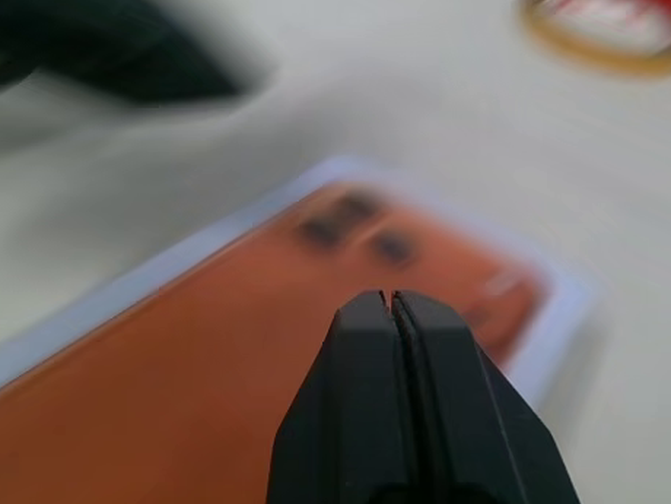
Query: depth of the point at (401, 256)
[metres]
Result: roughly 0.169 metres
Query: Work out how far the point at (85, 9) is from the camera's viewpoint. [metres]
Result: roughly 0.122 metres
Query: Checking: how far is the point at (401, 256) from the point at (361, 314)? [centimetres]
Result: roughly 8.9 centimetres
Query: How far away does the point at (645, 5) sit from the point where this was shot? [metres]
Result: roughly 0.396 metres
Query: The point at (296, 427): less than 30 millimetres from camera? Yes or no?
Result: no
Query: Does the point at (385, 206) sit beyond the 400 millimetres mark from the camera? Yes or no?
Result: no
